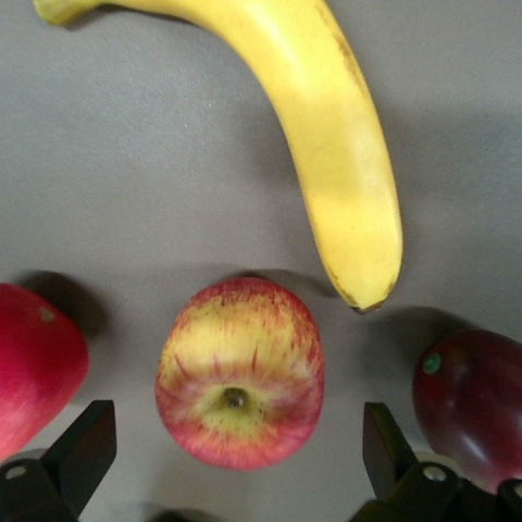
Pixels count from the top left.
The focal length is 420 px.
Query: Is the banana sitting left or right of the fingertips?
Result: right
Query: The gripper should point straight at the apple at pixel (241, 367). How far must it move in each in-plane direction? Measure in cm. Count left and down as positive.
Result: (-0.2, -2.8)
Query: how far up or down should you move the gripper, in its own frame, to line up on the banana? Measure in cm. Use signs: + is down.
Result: -13.8
